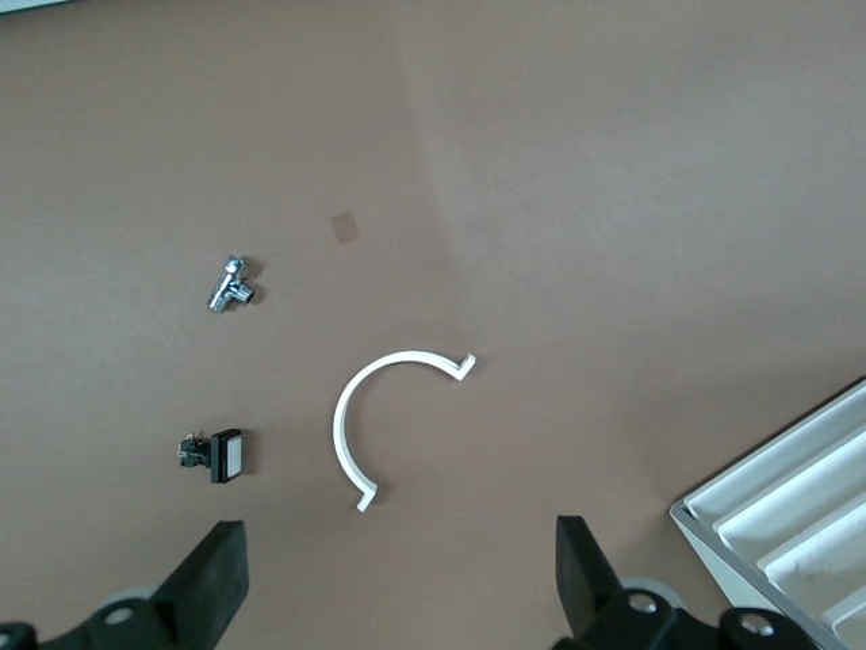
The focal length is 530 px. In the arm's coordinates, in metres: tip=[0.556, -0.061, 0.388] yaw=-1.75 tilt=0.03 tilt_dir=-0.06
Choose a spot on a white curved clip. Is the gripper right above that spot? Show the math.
White curved clip: pixel (401, 358)
Going straight down, the gripper lands at: (429, 367)
Error right in the picture ≈ -0.029 m
Error up in the picture ≈ 0.011 m
Picture right, in the arm's axes = (cos(yaw), sin(yaw)) = (cos(-1.75), sin(-1.75)) = (-0.178, -0.984)
Picture up, in the arm's axes = (-sin(yaw), cos(yaw)) = (0.984, -0.178)
Move = error right × picture right + error up × picture up = -0.029 × (-0.178, -0.984) + 0.011 × (0.984, -0.178) = (0.016, 0.027) m
Goal = tip + move = (0.556, -0.061) + (0.016, 0.027) = (0.572, -0.034) m
Length of the move = √(0.016² + 0.027²) = 0.031 m
Lined up (within 0.02 m)? 0.031 ≥ 0.02, so no
